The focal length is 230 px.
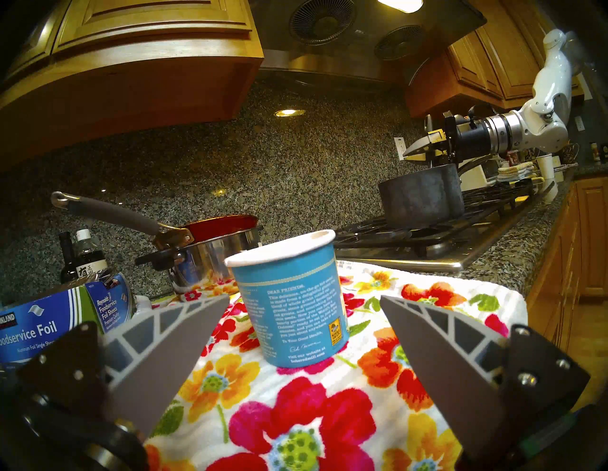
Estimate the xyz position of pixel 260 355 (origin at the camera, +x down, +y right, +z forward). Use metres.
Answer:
(0.097, -0.034, 0.181)

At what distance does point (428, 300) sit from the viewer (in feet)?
0.628

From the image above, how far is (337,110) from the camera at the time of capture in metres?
0.890

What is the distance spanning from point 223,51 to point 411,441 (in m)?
0.606

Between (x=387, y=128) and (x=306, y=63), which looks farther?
(x=387, y=128)

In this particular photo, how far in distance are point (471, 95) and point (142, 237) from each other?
1.442 m

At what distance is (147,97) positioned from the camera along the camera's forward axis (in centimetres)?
45.6

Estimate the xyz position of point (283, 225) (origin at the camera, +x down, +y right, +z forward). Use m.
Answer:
(-0.036, -0.063, 0.759)

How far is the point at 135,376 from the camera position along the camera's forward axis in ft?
0.177

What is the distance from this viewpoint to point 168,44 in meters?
0.360

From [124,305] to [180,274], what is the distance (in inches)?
3.90

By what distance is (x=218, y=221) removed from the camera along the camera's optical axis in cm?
37.8

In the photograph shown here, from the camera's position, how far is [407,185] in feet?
1.281

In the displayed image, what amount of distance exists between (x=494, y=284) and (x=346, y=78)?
0.959m

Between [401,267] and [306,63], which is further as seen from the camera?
[306,63]

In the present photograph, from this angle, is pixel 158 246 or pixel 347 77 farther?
pixel 347 77

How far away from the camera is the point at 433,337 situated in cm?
7.3

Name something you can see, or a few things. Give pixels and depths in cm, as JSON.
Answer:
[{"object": "cup", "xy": [289, 303], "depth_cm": 14.5}]
